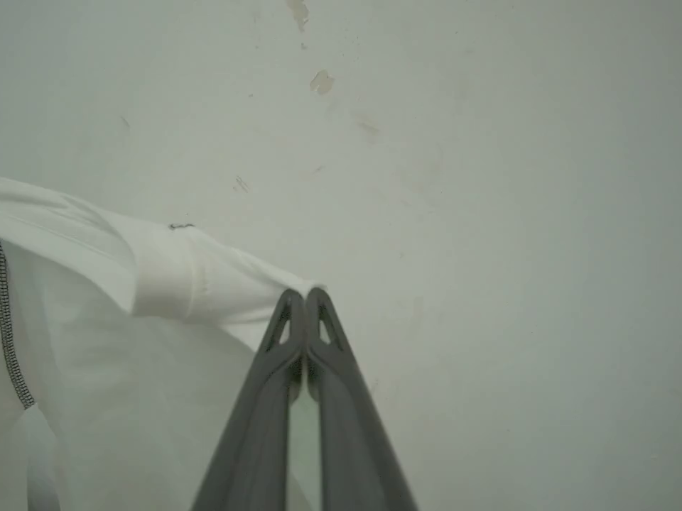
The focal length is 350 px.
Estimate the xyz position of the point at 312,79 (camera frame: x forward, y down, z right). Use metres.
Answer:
(0.340, -0.172, -0.028)

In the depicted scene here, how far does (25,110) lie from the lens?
399 mm

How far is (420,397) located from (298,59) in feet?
1.11

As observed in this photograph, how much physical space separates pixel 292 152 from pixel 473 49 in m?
0.19

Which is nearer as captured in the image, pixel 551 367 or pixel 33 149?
pixel 551 367

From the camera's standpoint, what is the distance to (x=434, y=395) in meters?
0.32

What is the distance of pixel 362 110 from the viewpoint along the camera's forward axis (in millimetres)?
342

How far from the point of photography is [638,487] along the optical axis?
305 millimetres

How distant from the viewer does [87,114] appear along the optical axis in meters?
0.39

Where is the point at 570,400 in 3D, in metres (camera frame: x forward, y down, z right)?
(0.304, 0.121, 0.190)

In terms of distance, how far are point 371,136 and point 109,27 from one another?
1.068 feet

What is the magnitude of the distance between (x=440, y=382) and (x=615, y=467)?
6.27 inches

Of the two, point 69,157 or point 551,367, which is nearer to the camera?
point 551,367

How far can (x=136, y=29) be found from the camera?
36.0 cm

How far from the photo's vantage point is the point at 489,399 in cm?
31.2

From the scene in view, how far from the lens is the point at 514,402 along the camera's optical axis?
30.9 cm

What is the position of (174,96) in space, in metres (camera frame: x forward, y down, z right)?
(0.364, -0.173, -0.181)

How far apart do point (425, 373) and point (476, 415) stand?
54 millimetres

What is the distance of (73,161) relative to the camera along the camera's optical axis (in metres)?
0.40

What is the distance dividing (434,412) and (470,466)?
0.06 meters
